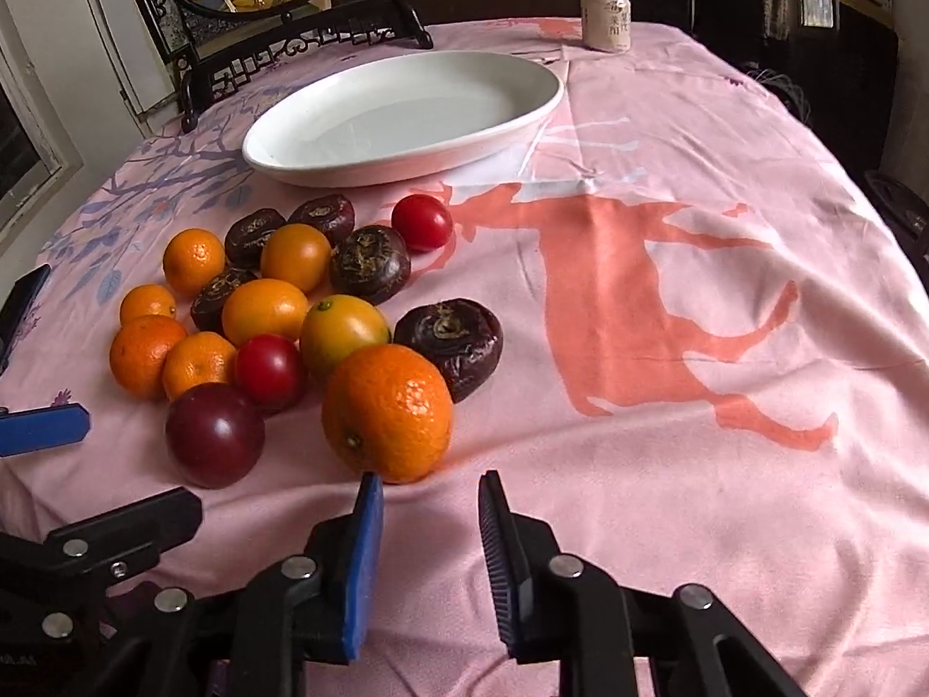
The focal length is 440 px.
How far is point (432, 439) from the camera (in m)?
0.129
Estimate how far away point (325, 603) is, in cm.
7.2
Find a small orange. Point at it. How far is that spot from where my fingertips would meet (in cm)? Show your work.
Where the fingertips would meet: at (437, 495), depth ≈ 12.9 cm
Small orange: at (386, 409), depth ≈ 12.4 cm
Ahead = object depth - fingertip depth = 12.4 - 12.9 = -0.5 cm
Right of the fingertips ≈ -1.5 cm
Down from the fingertips ≈ -2.7 cm
Straight-line distance = sqrt(ahead^2 + right^2 + down^2) = sqrt((-0.5)^2 + (-1.5)^2 + (-2.7)^2) = 3.1 cm
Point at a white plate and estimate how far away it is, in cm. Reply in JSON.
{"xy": [410, 115], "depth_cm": 31.6}
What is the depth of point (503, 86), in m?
0.315
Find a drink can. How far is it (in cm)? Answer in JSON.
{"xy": [602, 35], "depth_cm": 38.8}
